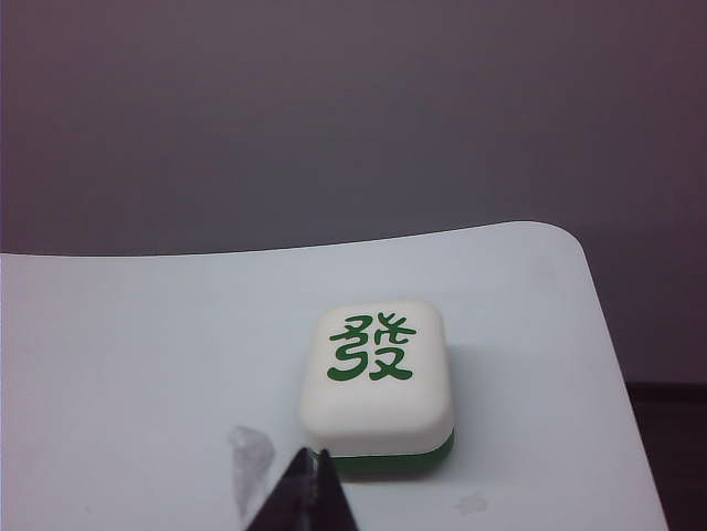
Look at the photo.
**How far back from the lens is the spot at <371, 426>?**
About 27.2cm.

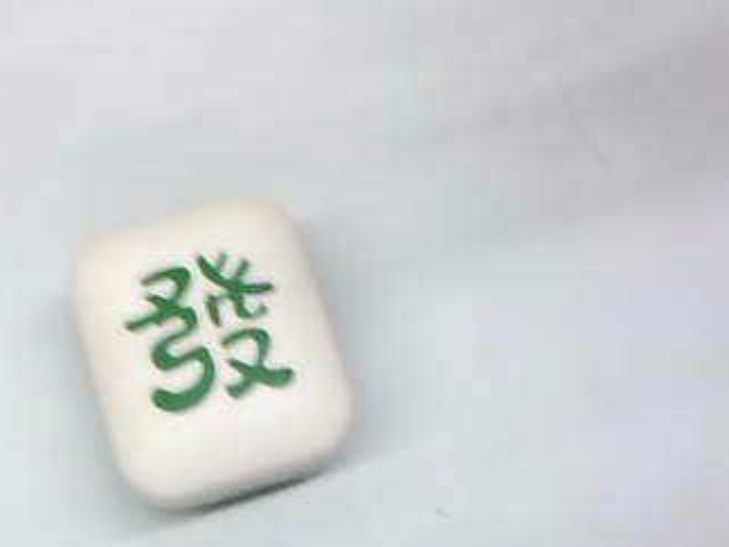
**How far back from the lens is the spot at <439, 471>?**
About 39.8cm.

